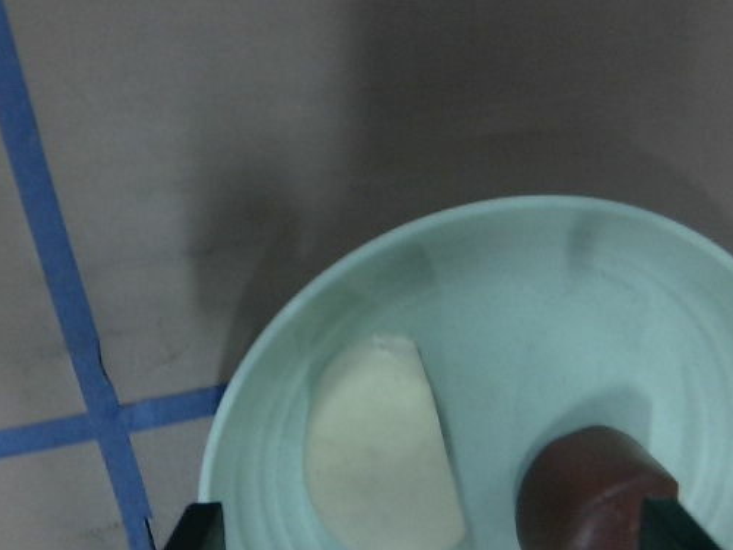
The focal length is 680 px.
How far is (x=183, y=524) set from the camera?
0.442 ft

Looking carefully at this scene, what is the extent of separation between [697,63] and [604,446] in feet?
0.404

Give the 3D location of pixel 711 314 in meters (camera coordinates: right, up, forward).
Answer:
(0.111, -0.013, 0.215)

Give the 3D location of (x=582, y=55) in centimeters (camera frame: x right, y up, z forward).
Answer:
(6.4, 6.5, 20.0)

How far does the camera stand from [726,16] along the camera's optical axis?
20.0cm

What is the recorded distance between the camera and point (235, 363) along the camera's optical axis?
0.219m

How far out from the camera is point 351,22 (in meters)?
0.192

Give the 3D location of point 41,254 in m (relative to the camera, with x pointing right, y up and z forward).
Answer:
(-0.097, 0.006, 0.203)

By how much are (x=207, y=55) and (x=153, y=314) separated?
0.080 m

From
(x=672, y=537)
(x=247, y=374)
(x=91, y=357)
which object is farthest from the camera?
(x=91, y=357)

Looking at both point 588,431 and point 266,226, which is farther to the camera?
point 588,431

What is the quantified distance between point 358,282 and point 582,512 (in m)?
0.097

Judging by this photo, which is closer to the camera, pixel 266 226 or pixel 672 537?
pixel 672 537

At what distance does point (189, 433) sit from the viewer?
224 millimetres

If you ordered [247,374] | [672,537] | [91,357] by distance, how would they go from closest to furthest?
[672,537] < [247,374] < [91,357]

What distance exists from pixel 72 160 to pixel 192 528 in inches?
4.55

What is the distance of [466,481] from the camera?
0.776 feet

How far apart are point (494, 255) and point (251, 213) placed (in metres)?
0.075

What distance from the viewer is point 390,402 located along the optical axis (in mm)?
188

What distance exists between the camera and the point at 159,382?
0.716 feet

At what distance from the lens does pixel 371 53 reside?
0.195 m

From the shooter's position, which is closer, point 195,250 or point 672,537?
point 672,537

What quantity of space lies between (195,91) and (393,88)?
5.7cm
